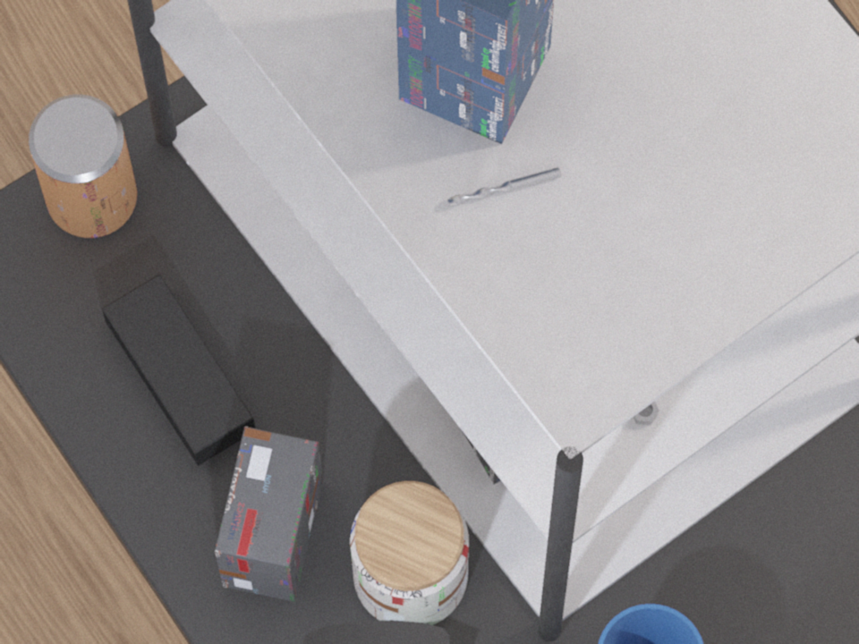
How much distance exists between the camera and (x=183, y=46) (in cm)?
242.5

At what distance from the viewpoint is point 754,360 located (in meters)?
2.355

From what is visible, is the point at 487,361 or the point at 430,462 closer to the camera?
the point at 487,361

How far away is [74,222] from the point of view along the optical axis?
2.581 m

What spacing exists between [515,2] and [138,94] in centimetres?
167.6

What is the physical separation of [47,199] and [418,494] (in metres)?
0.360

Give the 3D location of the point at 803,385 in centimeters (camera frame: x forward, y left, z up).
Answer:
(257.1, -26.6, -4.5)

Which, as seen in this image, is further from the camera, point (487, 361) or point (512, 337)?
point (487, 361)

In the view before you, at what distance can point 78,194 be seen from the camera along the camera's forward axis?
252.5cm

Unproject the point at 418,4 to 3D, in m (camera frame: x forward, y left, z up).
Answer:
(2.032, 0.006, 0.178)

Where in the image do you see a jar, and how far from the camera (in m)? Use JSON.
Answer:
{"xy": [410, 554], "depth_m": 2.421}

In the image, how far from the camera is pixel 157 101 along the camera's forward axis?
100.44 inches

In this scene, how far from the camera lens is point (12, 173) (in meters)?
3.611

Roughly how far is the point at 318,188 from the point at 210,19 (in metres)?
0.142

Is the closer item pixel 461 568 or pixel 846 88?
pixel 846 88

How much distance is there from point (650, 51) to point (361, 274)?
286 mm

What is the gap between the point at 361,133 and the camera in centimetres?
217.8

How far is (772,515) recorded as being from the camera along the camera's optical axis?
8.360 feet
